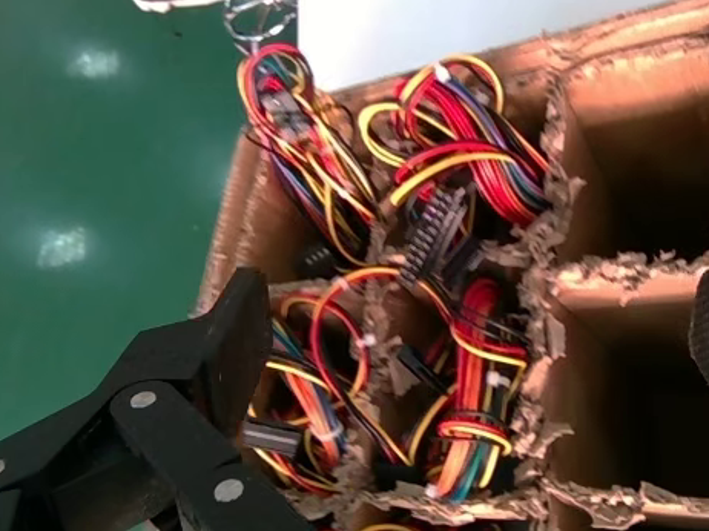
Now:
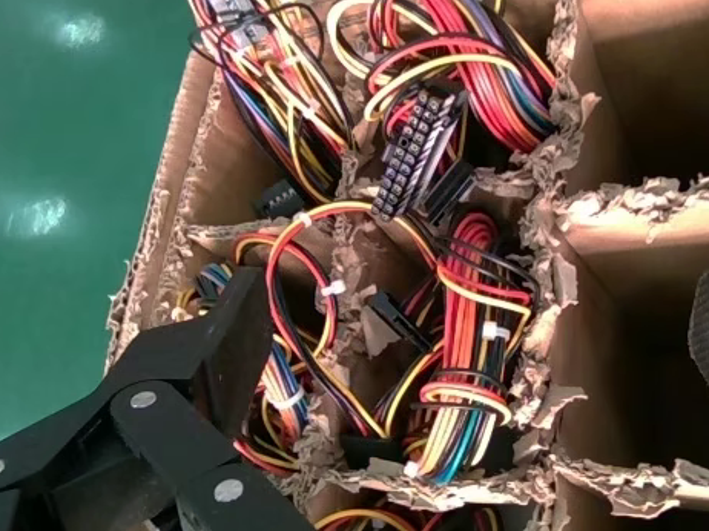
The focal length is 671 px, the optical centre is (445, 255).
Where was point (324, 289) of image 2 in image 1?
[358, 341]
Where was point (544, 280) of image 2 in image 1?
[537, 336]
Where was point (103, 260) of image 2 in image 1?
[132, 293]
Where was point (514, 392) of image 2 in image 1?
[514, 427]
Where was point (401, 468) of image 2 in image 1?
[422, 490]
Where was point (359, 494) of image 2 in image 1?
[389, 512]
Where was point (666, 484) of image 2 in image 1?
[634, 502]
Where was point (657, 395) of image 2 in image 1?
[649, 426]
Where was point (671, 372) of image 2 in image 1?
[662, 405]
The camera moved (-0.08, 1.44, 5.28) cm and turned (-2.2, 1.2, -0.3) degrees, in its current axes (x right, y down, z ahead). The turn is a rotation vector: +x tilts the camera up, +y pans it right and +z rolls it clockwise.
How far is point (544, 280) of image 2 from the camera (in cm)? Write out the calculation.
Match in image 1: (537, 336)
Lens distortion: small
Corrected for the turn = (537, 336) rotated by (2.2, -1.2, 0.3) degrees = (522, 310)
Disparity in y = 310 - 280 = 30 px
Pixels from centre = 310 - 255 = 55 px
Depth = (focal length × move down - pixels from centre × move ahead) / disparity = (671 × 1.44 - 55 × 5.28) / 30 = (966.24 - 290.4) / 30 = 675.84 / 30 = 22.5 cm
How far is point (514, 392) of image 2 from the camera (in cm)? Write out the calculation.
Match in image 1: (514, 427)
Lens distortion: small
Corrected for the turn = (514, 427) rotated by (2.2, -1.2, 0.3) degrees = (498, 400)
Disparity in x = 498 - 514 = -16 px
Pixels from centre = 498 - 445 = 53 px
Depth = (focal length × move right - pixels from centre × move ahead) / disparity = (671 × (-0.08) - 53 × 5.28) / (-16) = (-53.68 - 279.84) / (-16) = -333.52 / (-16) = 20.8 cm
